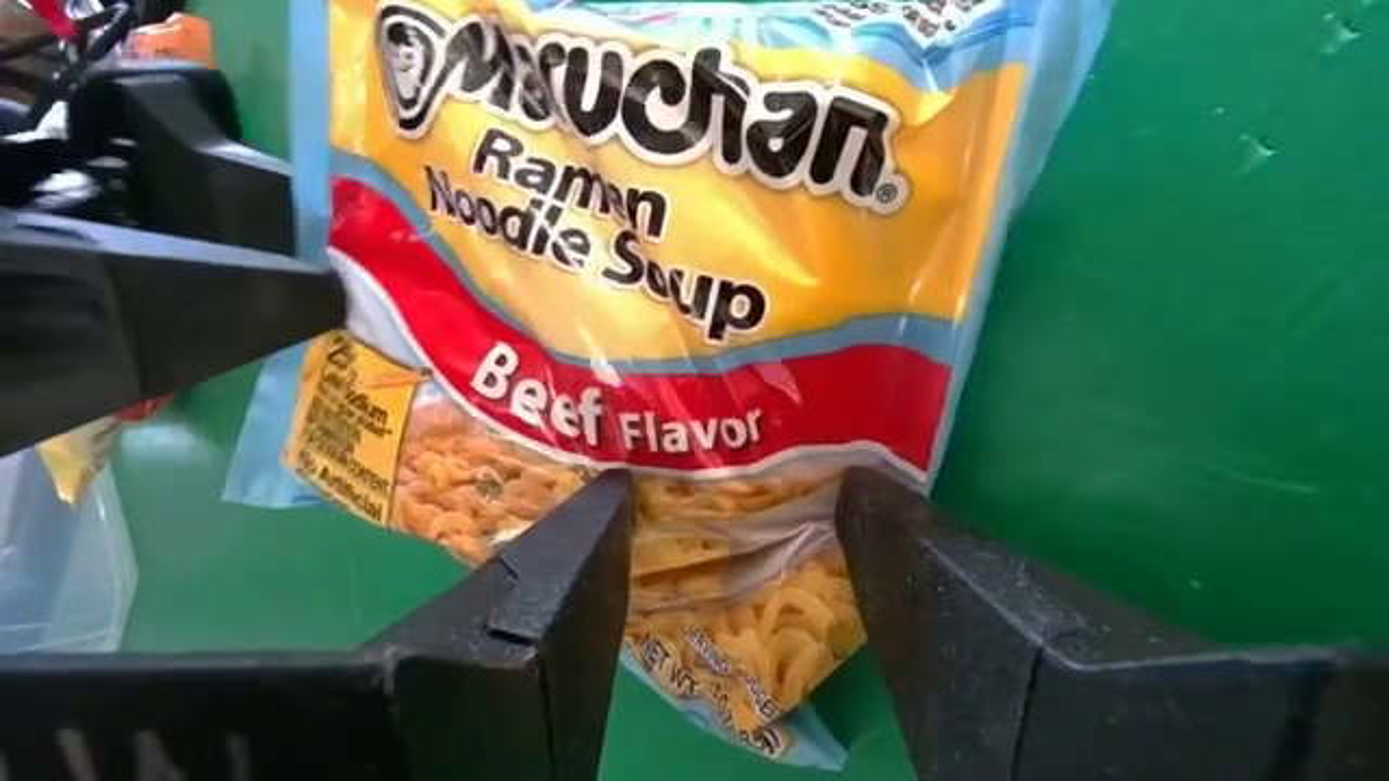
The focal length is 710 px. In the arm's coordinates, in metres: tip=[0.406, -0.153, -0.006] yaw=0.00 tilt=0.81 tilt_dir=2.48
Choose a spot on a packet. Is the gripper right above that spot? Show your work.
Packet: at (658, 205)
Where the gripper would land: (758, 510)
Error right in the image ≈ -0.002 m
Error up in the image ≈ 0.043 m
Image right, in the arm's axes = (cos(yaw), sin(yaw)) = (cos(0.00), sin(0.00)) = (1.000, 0.000)
Image up, in the arm's axes = (-sin(yaw), cos(yaw)) = (0.000, 1.000)
Move = error right × image right + error up × image up = -0.002 × (1.000, 0.000) + 0.043 × (0.000, 1.000) = (-0.002, 0.043) m
New position = tip + move = (0.406, -0.153) + (-0.002, 0.043) = (0.404, -0.110) m
Length of the move = √((-0.002)² + 0.043²) = 0.043 m
Lined up (within 0.02 m)? 0.043 ≥ 0.02, so no
